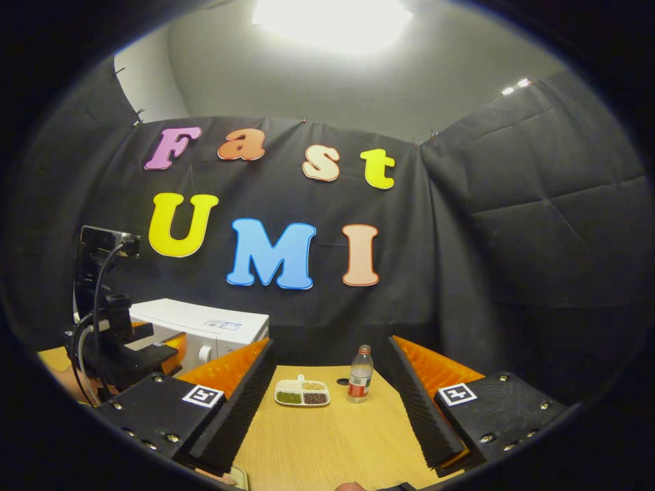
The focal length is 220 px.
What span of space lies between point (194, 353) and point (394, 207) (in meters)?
0.99

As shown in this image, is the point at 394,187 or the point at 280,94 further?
the point at 280,94

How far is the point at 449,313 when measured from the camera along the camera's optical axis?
71.2 cm

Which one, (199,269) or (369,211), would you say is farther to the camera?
(369,211)

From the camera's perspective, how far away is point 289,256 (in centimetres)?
85.8

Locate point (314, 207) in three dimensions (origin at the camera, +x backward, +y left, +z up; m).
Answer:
(-0.930, 0.055, 0.186)

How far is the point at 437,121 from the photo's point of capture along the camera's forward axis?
5.627 ft

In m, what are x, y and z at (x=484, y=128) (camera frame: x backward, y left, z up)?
(-0.652, -0.695, 0.601)

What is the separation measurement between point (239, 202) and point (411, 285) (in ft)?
2.77

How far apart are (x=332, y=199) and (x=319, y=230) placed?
0.17 m

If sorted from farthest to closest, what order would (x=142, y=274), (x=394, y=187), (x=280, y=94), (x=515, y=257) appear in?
(x=280, y=94), (x=394, y=187), (x=142, y=274), (x=515, y=257)

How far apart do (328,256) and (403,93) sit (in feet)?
7.31

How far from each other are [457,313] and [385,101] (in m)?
2.26

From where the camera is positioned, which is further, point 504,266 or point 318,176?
point 318,176

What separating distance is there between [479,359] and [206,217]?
125.5 centimetres

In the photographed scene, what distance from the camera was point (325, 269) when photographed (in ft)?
2.87

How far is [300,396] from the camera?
453 millimetres

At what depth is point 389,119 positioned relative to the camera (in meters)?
1.65

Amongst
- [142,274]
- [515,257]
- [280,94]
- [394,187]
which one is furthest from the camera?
[280,94]

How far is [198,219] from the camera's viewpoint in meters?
0.81

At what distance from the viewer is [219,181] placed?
0.86 meters

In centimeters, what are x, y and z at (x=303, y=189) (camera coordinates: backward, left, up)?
(-94.1, 10.5, 28.5)

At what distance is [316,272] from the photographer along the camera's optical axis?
86.7cm
